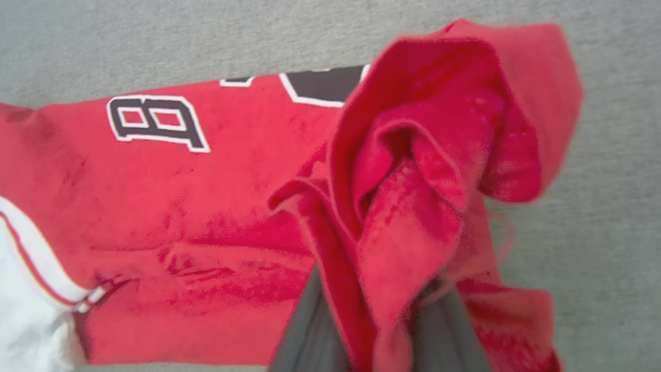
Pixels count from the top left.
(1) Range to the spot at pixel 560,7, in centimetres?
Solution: 13.8 centimetres.
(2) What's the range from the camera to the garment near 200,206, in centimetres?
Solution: 18.0 centimetres.
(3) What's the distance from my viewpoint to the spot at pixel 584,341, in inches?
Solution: 4.8 inches.
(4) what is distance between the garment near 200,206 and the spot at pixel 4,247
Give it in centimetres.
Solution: 12.9 centimetres.
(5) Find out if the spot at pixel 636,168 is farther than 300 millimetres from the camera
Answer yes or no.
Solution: No.
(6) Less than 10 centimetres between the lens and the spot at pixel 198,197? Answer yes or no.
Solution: No.
